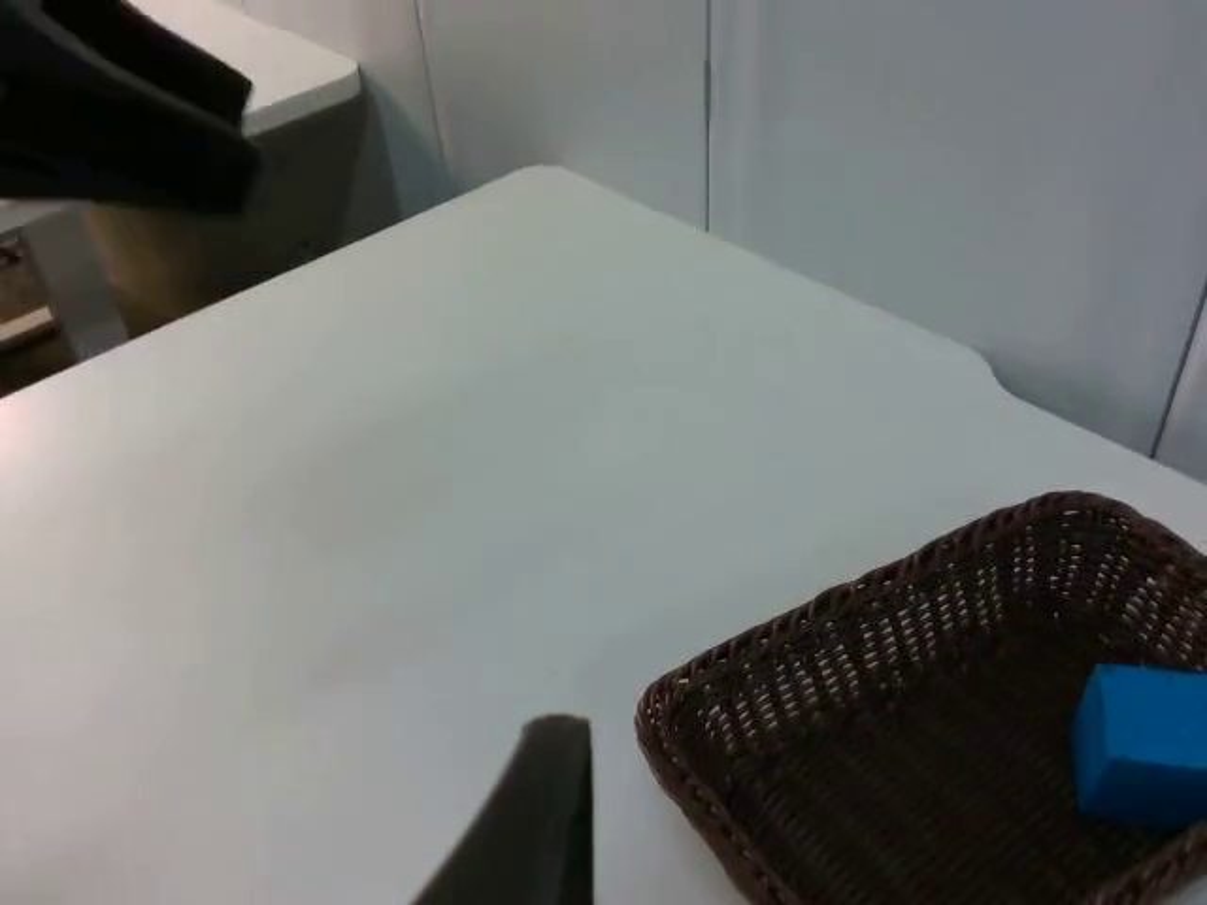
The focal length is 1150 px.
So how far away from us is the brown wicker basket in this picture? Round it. 57 cm
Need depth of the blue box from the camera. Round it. 49 cm
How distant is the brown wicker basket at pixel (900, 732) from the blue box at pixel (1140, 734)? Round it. 11 cm
